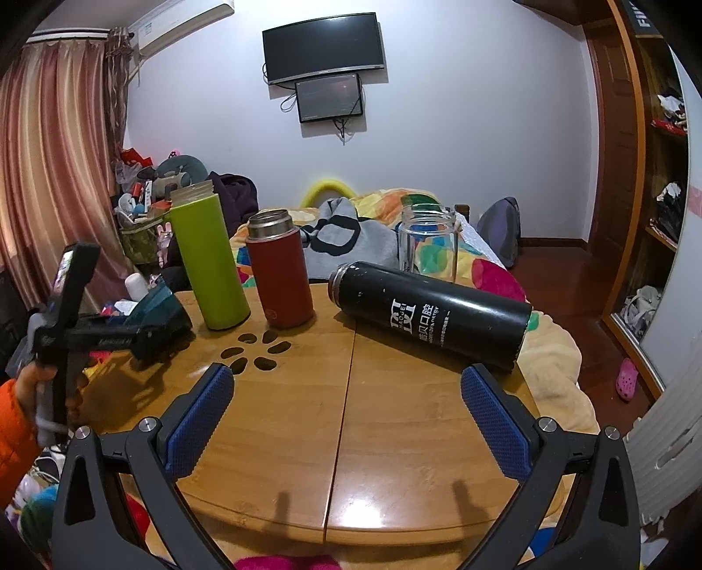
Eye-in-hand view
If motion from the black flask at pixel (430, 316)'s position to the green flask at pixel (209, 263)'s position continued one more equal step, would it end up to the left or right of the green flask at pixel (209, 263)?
left
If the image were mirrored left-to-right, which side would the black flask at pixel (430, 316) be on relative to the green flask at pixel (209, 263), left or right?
left
